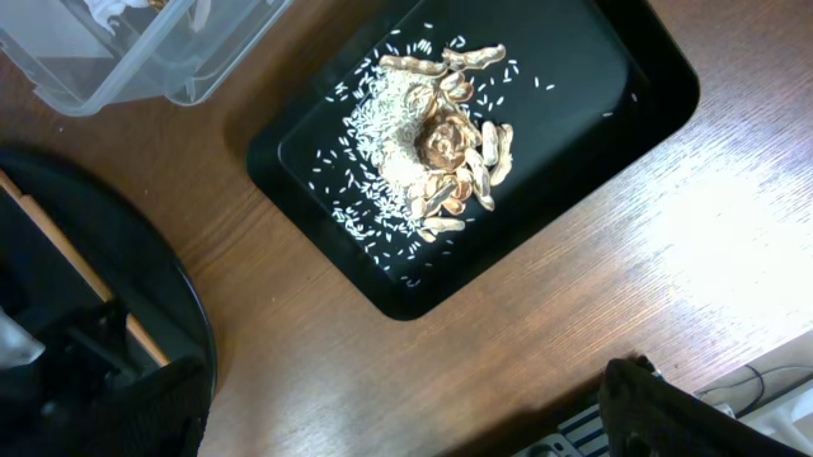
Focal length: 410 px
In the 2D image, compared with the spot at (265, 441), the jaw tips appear higher.
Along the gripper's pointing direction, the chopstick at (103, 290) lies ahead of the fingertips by 0.248 m.
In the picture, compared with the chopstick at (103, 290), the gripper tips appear lower.
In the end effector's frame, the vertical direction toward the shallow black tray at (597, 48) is up.
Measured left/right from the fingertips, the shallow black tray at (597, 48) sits 0.135 m right.
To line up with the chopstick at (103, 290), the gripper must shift left.
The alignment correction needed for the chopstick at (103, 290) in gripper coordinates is 0.281 m left and 0.140 m down.
